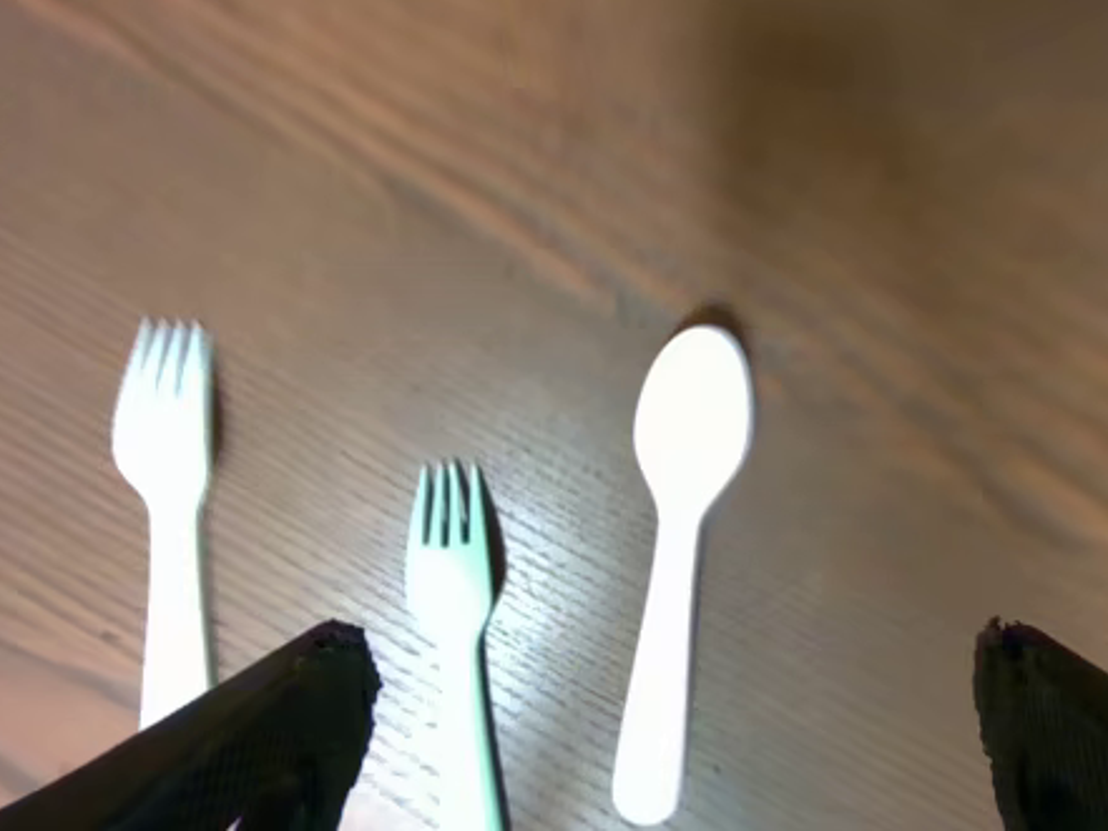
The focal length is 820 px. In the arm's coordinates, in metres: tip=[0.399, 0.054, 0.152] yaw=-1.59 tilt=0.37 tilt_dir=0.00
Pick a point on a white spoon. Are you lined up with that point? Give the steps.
White spoon: at (692, 425)
Going straight down, the gripper lands at: (667, 453)
Error right in the picture ≈ 0.007 m
Error up in the picture ≈ 0.009 m
Picture right, in the arm's axes = (cos(yaw), sin(yaw)) = (cos(-1.59), sin(-1.59)) = (-0.019, -1.000)
Picture up, in the arm's axes = (-sin(yaw), cos(yaw)) = (1.000, -0.019)
Move = error right × picture right + error up × picture up = 0.007 × (-0.019, -1.000) + 0.009 × (1.000, -0.019) = (0.009, -0.007) m
New position = tip + move = (0.399, 0.054) + (0.009, -0.007) = (0.408, 0.047) m
Length of the move = √(0.009² + (-0.007)²) = 0.011 m
Lined up (within 0.02 m)? 0.011 < 0.02, so yes
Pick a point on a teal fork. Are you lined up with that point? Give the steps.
Teal fork: at (445, 566)
Going straight down, the gripper lands at: (667, 453)
Error right in the picture ≈ -0.066 m
Error up in the picture ≈ -0.035 m
Picture right, in the arm's axes = (cos(yaw), sin(yaw)) = (cos(-1.59), sin(-1.59)) = (-0.019, -1.000)
Picture up, in the arm's axes = (-sin(yaw), cos(yaw)) = (1.000, -0.019)
Move = error right × picture right + error up × picture up = -0.066 × (-0.019, -1.000) + (-0.035) × (1.000, -0.019) = (-0.034, 0.067) m
New position = tip + move = (0.399, 0.054) + (-0.034, 0.067) = (0.365, 0.121) m
Length of the move = √((-0.034)² + 0.067²) = 0.075 m
Lined up (within 0.02 m)? 0.075 ≥ 0.02, so no
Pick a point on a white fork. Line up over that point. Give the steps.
White fork: at (167, 390)
Going straight down, the gripper lands at: (667, 453)
Error right in the picture ≈ -0.151 m
Error up in the picture ≈ 0.017 m
Picture right, in the arm's axes = (cos(yaw), sin(yaw)) = (cos(-1.59), sin(-1.59)) = (-0.019, -1.000)
Picture up, in the arm's axes = (-sin(yaw), cos(yaw)) = (1.000, -0.019)
Move = error right × picture right + error up × picture up = -0.151 × (-0.019, -1.000) + 0.017 × (1.000, -0.019) = (0.020, 0.151) m
New position = tip + move = (0.399, 0.054) + (0.020, 0.151) = (0.419, 0.205) m
Length of the move = √(0.020² + 0.151²) = 0.152 m
Already lined up (within 0.02 m)? 0.152 ≥ 0.02, so no
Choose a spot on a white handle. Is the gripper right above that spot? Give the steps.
White handle: at (177, 638)
Going straight down, the gripper lands at: (667, 453)
Error right in the picture ≈ -0.156 m
Error up in the picture ≈ -0.063 m
Picture right, in the arm's axes = (cos(yaw), sin(yaw)) = (cos(-1.59), sin(-1.59)) = (-0.019, -1.000)
Picture up, in the arm's axes = (-sin(yaw), cos(yaw)) = (1.000, -0.019)
Move = error right × picture right + error up × picture up = -0.156 × (-0.019, -1.000) + (-0.063) × (1.000, -0.019) = (-0.060, 0.157) m
New position = tip + move = (0.399, 0.054) + (-0.060, 0.157) = (0.339, 0.211) m
Length of the move = √((-0.060)² + 0.157²) = 0.168 m
Lined up (within 0.02 m)? 0.168 ≥ 0.02, so no
